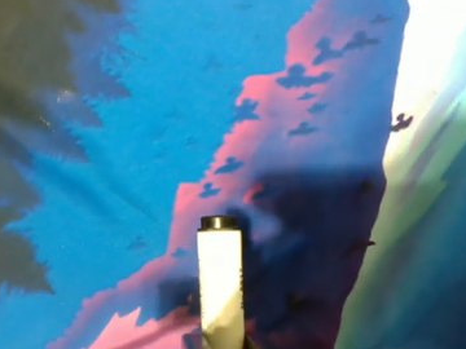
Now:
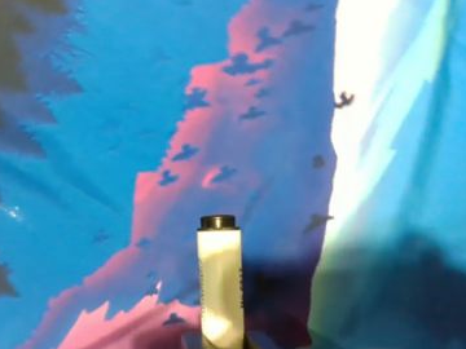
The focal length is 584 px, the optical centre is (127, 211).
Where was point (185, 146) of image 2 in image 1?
[230, 159]
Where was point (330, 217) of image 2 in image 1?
[371, 243]
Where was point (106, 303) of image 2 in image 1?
[138, 308]
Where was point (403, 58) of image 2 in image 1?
out of view
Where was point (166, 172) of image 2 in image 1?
[208, 184]
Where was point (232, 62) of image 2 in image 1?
[287, 74]
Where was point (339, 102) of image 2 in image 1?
[396, 124]
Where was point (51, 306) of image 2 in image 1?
[85, 306]
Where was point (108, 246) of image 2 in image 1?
[144, 253]
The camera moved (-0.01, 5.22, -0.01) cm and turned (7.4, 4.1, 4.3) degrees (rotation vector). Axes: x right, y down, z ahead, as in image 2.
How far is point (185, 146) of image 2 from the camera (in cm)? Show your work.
In image 1: (230, 159)
Lens distortion: small
Corrected for the turn = (230, 159) rotated by (-7.4, -4.1, -4.3) degrees = (186, 229)
Shift in y = 229 − 146 = 83 px
Pixels from centre = 229 − 211 = 18 px
Depth = (focal length × move down − pixels from centre × move ahead) / shift = (584 × 5.22 − 18 × (-0.01)) / 83 = (3048.48 − (-0.18)) / 83 = 3048.66 / 83 = 36.7 cm
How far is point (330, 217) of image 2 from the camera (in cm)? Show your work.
In image 1: (371, 243)
Lens distortion: small
Corrected for the turn = (371, 243) rotated by (-7.4, -4.1, -4.3) degrees = (331, 301)
Shift in y = 301 − 217 = 84 px
Pixels from centre = 301 − 211 = 90 px
Depth = (focal length × move down − pixels from centre × move ahead) / shift = (584 × 5.22 − 90 × (-0.01)) / 84 = (3048.48 − (-0.9)) / 84 = 3049.38 / 84 = 36.3 cm
